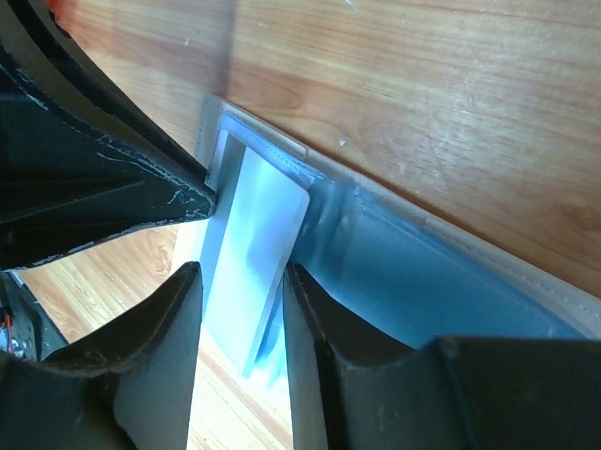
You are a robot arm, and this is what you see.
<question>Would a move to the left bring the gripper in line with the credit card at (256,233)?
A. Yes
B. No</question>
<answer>B</answer>
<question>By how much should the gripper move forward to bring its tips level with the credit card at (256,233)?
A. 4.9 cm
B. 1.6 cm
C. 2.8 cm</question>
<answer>B</answer>
